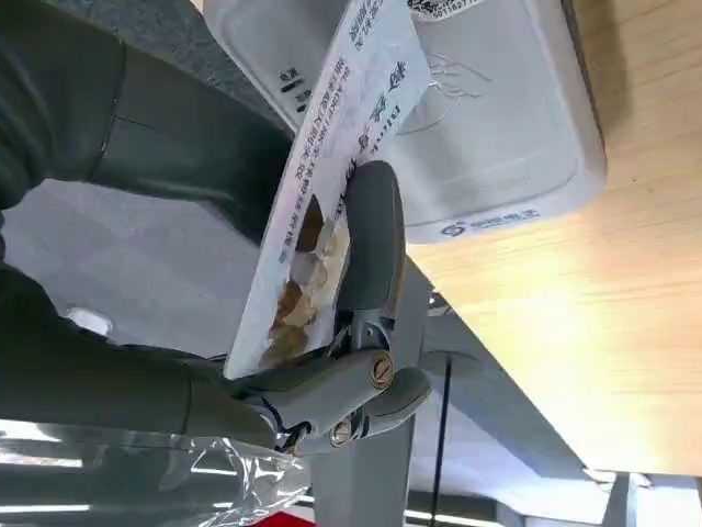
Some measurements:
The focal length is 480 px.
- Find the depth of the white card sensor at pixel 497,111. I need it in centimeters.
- Roughly 13.5 centimeters.
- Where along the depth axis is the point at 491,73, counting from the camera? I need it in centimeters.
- Roughly 12.6 centimeters.
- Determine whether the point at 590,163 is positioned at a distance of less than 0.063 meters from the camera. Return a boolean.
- False
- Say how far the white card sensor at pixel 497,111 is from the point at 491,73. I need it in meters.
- Roughly 0.013 meters.
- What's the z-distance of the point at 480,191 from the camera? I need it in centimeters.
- Roughly 16.4 centimeters.
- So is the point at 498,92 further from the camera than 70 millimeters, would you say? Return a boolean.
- True
